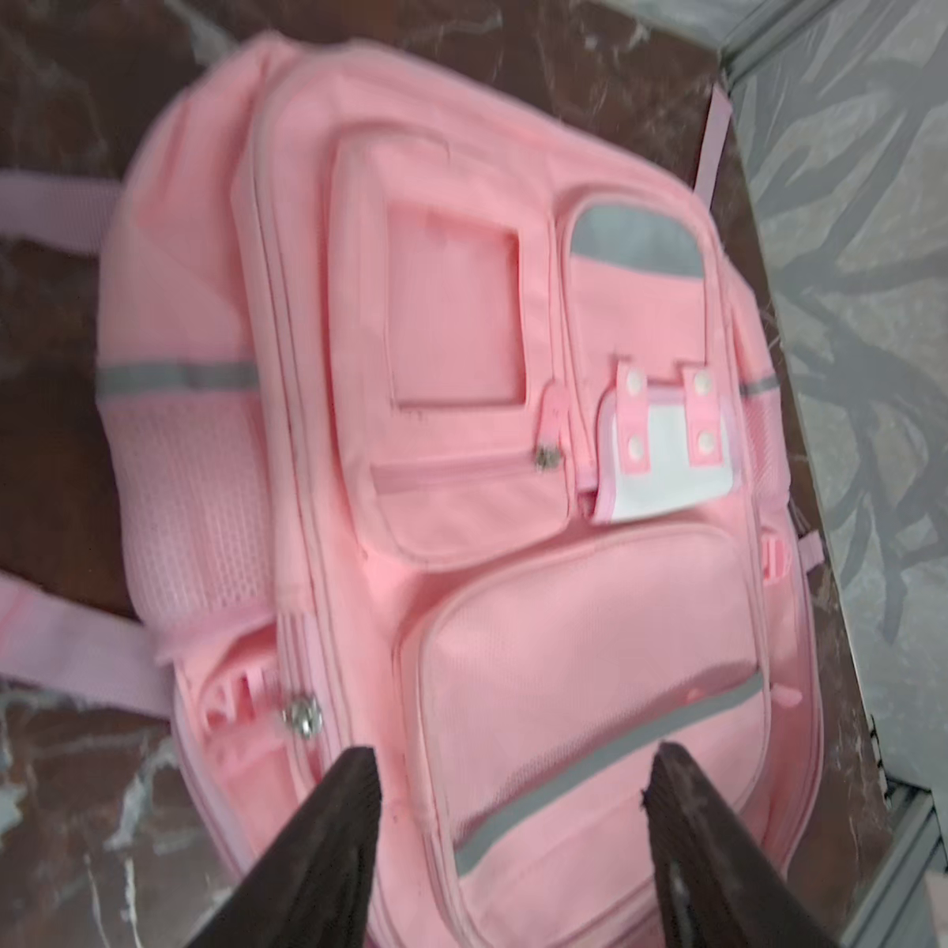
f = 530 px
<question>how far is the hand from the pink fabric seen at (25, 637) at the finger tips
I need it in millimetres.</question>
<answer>184</answer>
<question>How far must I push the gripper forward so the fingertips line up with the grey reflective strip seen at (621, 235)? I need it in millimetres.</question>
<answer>247</answer>
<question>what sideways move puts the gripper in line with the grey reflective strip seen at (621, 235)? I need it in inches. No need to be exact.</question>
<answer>2 to the right</answer>
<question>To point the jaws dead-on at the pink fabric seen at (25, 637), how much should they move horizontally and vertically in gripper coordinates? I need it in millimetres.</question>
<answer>165 to the left and 39 down</answer>
